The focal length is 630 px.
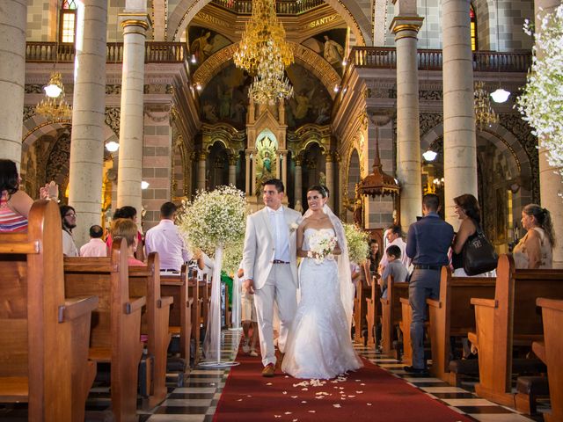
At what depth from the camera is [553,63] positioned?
4.14m

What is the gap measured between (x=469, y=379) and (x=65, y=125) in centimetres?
1738

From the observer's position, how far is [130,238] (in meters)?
6.37

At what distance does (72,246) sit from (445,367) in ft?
14.3

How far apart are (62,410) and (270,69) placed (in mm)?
17975

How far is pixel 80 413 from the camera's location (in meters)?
3.46

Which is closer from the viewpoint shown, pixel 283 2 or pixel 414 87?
pixel 414 87

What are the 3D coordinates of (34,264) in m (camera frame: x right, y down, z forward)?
(-0.98, 0.21, 2.53)

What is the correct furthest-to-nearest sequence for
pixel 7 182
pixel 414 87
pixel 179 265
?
pixel 414 87
pixel 179 265
pixel 7 182

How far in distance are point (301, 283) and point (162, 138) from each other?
1398cm

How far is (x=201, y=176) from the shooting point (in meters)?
28.8

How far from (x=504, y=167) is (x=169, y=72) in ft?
39.3

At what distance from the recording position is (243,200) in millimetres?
8305

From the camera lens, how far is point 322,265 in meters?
6.89

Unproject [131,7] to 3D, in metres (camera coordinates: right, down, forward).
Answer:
(-3.61, -4.90, 15.28)

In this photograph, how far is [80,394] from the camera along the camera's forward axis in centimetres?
338

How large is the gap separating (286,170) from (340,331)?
22894 mm

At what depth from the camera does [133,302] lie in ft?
14.3

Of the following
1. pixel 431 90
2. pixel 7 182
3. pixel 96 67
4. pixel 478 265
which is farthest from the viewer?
pixel 431 90

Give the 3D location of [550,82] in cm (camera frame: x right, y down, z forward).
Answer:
(178, -85, 421)

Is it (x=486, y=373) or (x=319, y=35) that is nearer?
(x=486, y=373)

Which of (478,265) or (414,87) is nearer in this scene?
(478,265)

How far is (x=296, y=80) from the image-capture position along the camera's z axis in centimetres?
2991
